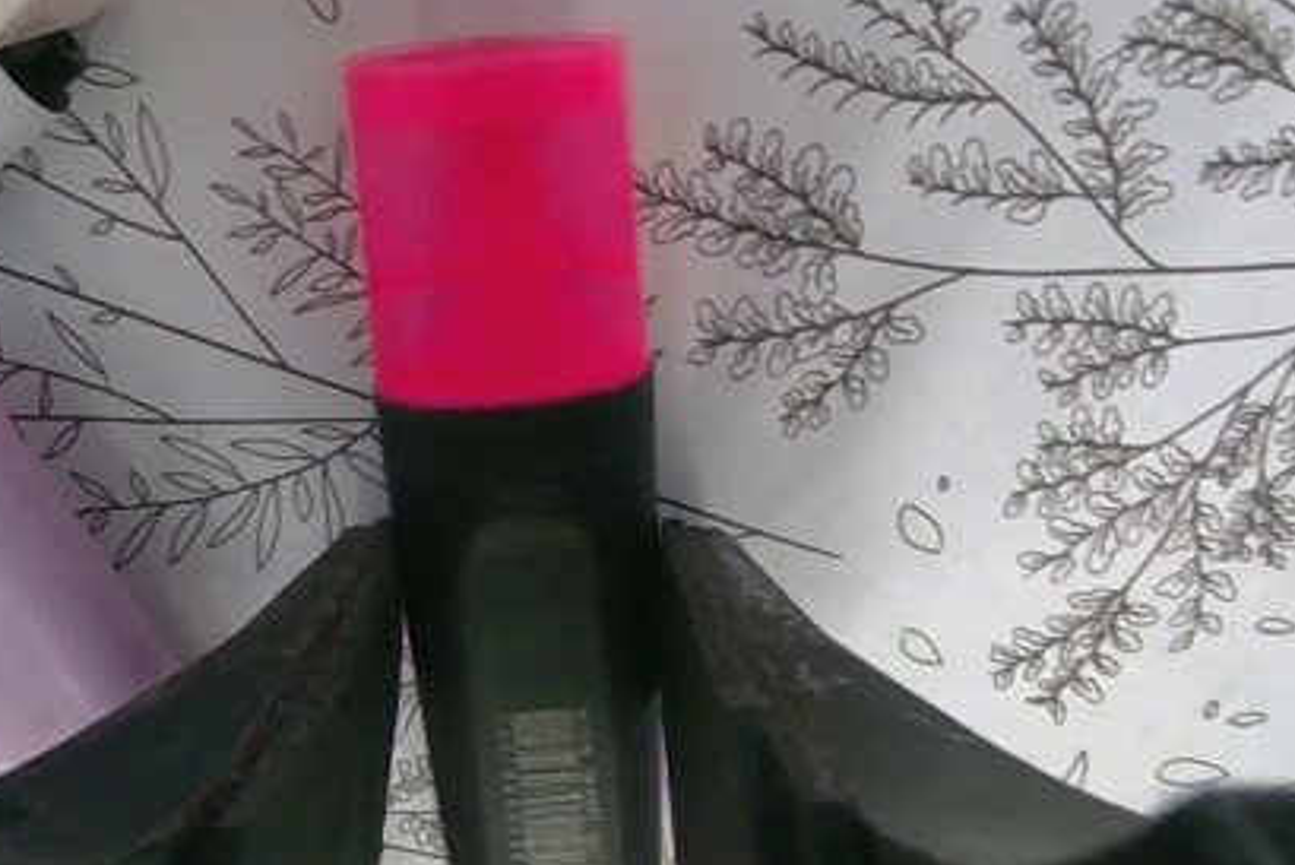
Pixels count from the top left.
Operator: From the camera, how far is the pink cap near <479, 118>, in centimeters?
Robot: 11.5
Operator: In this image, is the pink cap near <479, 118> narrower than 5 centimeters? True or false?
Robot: true
